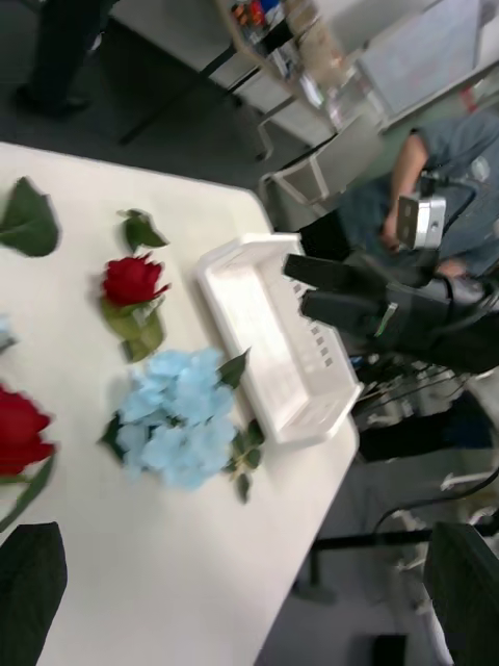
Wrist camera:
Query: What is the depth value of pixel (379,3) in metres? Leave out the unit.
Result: 2.75
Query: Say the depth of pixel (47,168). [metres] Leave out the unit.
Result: 0.52
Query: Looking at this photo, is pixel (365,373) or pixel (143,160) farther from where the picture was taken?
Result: pixel (143,160)
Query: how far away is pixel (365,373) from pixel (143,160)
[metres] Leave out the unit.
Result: 1.48
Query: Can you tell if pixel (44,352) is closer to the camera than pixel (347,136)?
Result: Yes.
